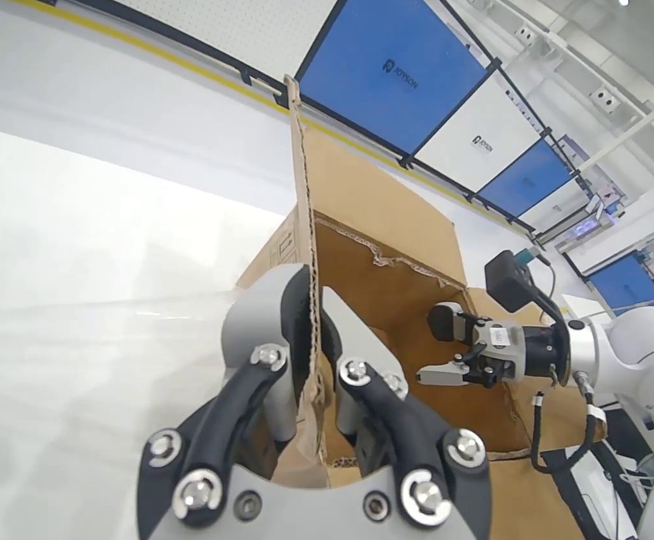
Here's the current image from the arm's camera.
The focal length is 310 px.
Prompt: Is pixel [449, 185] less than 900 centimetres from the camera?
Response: Yes.

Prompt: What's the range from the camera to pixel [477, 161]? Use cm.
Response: 356.9

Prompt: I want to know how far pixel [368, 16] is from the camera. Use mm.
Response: 2067

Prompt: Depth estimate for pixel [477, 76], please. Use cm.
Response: 266.2

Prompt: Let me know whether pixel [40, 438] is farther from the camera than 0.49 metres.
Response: No.

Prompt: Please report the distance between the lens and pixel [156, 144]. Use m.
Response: 1.398

